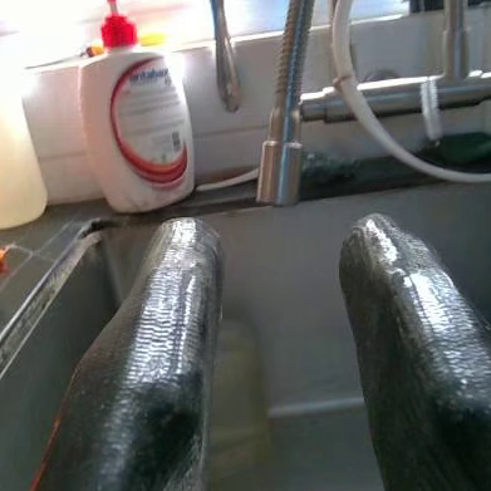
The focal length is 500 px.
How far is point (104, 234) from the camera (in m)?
0.434
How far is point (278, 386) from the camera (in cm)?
49.3
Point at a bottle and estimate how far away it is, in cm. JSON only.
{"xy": [239, 393], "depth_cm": 42.9}
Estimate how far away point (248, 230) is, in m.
0.439
